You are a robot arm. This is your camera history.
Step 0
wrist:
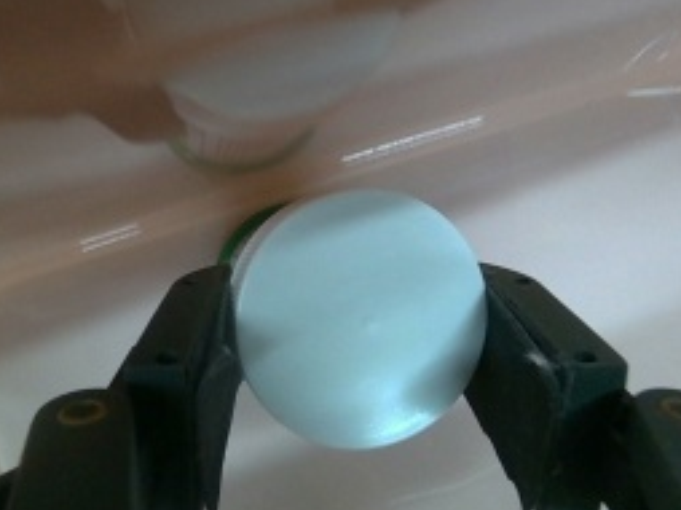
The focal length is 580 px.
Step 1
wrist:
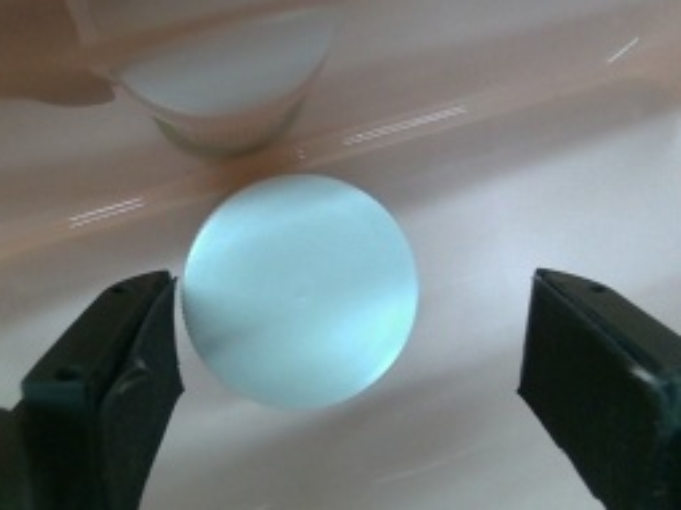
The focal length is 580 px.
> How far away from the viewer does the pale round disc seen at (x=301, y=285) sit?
The camera depth at the pale round disc seen at (x=301, y=285) is 8.4 centimetres.
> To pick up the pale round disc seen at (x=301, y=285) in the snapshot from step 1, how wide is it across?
To grasp the pale round disc seen at (x=301, y=285) in the snapshot from step 1, the gripper must open about 3.4 centimetres.
